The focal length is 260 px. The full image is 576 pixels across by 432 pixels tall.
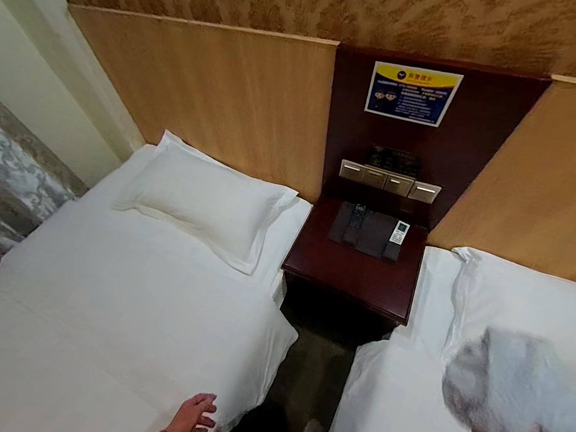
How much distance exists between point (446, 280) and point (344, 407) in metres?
0.617

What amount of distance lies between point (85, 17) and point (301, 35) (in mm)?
743

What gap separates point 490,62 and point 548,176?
43.1 cm

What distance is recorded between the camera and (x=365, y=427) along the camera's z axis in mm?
805

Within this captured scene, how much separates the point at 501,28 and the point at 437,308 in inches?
34.45

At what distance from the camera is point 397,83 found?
682mm

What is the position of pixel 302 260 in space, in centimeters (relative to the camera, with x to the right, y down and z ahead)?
(7.0, 21.1, 122.2)

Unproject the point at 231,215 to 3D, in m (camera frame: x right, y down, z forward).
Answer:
(-0.253, -0.003, 1.138)

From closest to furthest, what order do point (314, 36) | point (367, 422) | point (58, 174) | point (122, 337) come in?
point (314, 36) < point (367, 422) < point (122, 337) < point (58, 174)

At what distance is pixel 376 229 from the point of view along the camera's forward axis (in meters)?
1.058

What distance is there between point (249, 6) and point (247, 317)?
1006 mm

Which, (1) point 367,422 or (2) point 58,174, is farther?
(2) point 58,174

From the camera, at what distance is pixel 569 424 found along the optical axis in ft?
0.936

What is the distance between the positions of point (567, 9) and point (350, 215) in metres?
0.752

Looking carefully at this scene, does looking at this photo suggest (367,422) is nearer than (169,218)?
Yes

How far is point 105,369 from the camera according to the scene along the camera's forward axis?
0.975 metres

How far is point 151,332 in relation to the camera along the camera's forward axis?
3.243 feet

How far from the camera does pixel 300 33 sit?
722 millimetres

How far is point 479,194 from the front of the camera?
921mm

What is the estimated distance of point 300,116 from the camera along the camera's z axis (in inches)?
36.79

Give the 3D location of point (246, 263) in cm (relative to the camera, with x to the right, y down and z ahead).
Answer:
(-16.4, 18.9, 101.8)

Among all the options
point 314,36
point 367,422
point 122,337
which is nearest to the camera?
point 314,36
